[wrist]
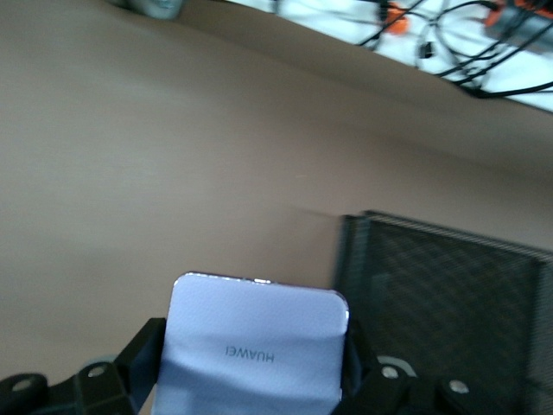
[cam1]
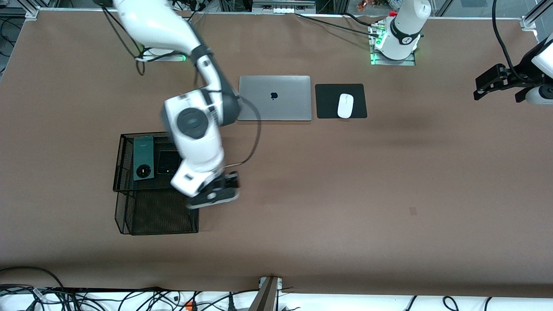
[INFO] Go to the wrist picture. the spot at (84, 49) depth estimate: 346 millimetres
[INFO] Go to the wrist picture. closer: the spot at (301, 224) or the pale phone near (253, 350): The pale phone near (253, 350)
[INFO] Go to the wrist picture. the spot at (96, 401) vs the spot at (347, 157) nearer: The spot at (96, 401)
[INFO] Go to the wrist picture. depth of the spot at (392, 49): 389 millimetres
